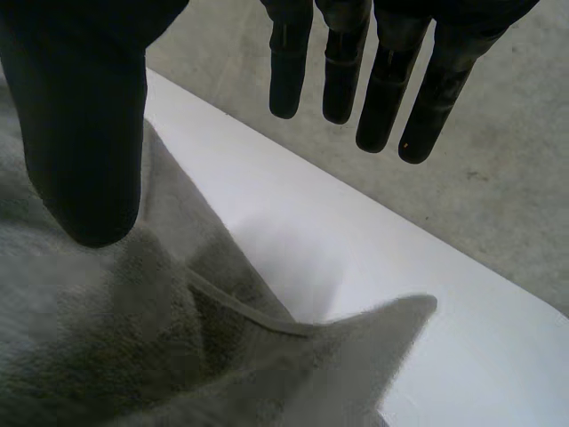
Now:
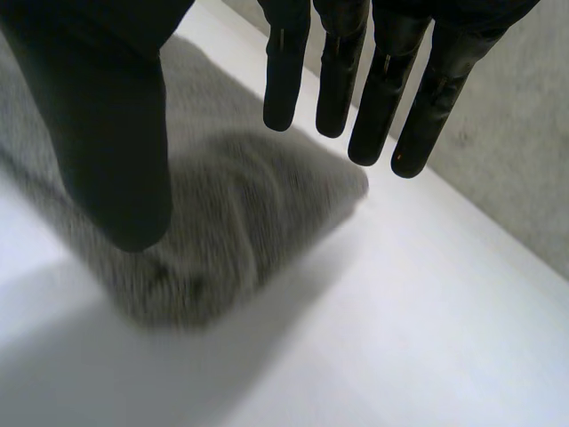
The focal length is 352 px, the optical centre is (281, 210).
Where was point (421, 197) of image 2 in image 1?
[298, 204]
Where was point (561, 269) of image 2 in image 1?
[463, 246]
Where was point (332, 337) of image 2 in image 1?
out of view
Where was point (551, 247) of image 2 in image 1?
[450, 226]
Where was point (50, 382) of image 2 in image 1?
out of view
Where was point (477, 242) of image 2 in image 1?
[369, 242]
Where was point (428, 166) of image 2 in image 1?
[311, 163]
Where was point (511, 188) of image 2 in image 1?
[399, 170]
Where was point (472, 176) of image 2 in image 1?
[358, 165]
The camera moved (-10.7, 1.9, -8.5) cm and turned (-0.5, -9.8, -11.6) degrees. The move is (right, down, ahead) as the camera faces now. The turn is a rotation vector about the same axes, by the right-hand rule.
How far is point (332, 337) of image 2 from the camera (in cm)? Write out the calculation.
Match in image 1: out of view, so can't triangulate
Estimated depth ≈ 27.6 cm
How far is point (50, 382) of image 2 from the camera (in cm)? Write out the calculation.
Match in image 1: out of view, so can't triangulate
Estimated depth ≈ 18.5 cm
